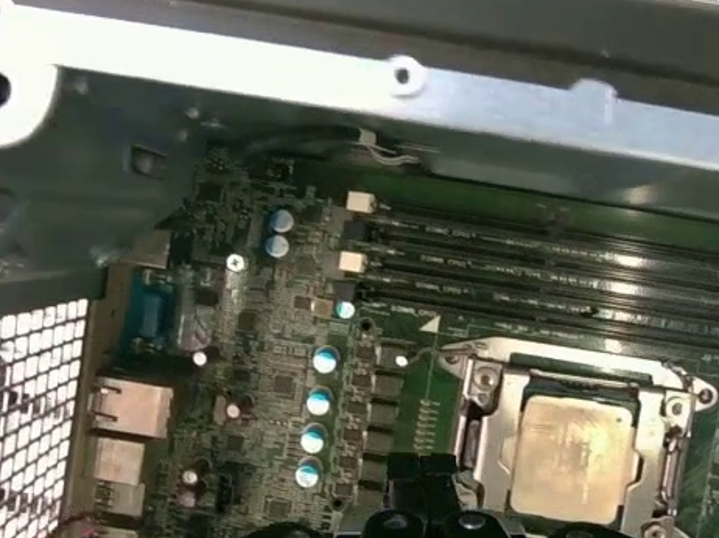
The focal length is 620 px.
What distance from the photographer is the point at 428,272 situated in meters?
0.222

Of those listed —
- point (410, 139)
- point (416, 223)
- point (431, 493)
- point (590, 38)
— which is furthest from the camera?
point (416, 223)

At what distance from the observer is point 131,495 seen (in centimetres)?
21.6

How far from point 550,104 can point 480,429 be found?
0.169m

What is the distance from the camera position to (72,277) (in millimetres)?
176

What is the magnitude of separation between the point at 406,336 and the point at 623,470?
3.53 inches

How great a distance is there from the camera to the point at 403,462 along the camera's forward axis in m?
0.148

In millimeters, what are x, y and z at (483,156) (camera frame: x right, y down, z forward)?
(39, -35, 190)

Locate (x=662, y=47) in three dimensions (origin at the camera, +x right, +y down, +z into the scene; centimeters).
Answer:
(3.6, -2.6, 7.0)

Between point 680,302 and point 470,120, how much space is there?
0.595ft

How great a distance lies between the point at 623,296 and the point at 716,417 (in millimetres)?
58

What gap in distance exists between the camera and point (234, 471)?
0.754 feet

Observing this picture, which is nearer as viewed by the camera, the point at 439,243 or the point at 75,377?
the point at 75,377

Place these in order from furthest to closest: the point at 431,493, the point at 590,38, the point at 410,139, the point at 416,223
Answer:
the point at 416,223 → the point at 410,139 → the point at 431,493 → the point at 590,38

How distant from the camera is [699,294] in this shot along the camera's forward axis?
0.717ft

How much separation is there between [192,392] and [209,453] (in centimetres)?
2.4

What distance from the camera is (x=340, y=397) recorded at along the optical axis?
22.7cm

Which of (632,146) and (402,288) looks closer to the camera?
(632,146)

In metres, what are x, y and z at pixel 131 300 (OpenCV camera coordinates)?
(-0.078, 0.011, 0.215)

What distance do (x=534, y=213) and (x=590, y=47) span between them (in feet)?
0.504

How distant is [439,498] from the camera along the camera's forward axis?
0.418 ft

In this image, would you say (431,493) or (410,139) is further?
(410,139)

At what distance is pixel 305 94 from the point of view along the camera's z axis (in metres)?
0.073
